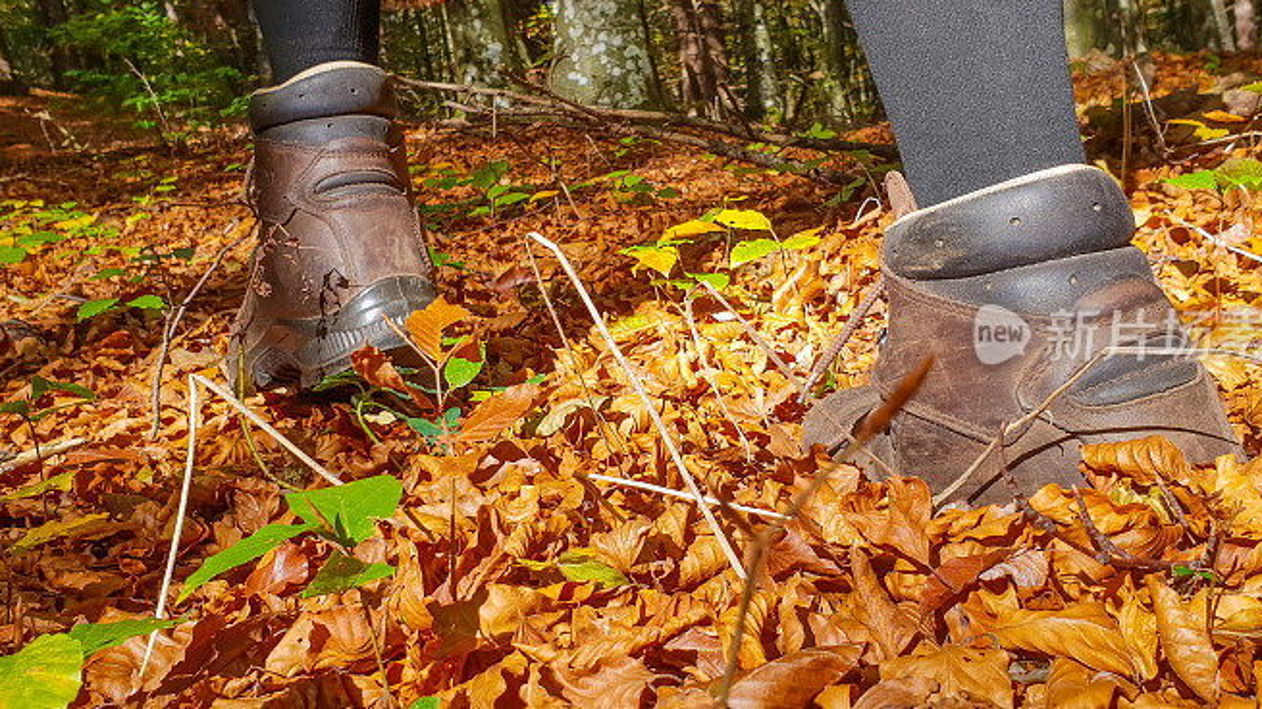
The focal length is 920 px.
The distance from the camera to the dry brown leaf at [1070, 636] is 13.2 in.
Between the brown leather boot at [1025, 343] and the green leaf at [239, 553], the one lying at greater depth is the brown leather boot.
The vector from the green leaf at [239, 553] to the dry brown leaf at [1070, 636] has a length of 12.0 in.
